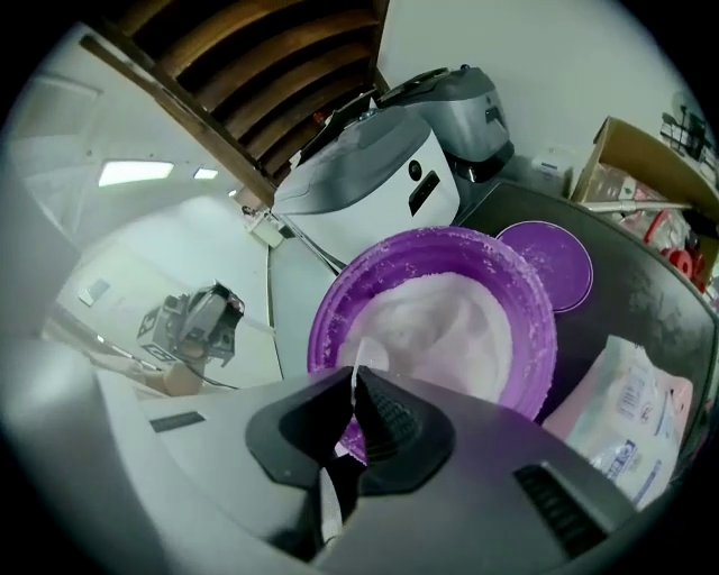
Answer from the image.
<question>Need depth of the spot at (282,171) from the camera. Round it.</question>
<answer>51 in</answer>
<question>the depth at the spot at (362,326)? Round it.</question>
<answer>7 in</answer>
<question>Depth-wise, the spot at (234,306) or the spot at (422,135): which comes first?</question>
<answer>the spot at (234,306)</answer>
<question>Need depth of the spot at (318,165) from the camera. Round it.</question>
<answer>14 in</answer>
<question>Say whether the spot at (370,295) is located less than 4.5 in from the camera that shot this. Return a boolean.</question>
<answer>false</answer>
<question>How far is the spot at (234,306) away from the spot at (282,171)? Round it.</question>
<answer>63 in</answer>
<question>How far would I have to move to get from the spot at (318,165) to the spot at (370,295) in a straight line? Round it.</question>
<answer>14 in</answer>
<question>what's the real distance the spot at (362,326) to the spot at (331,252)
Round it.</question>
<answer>17 in</answer>
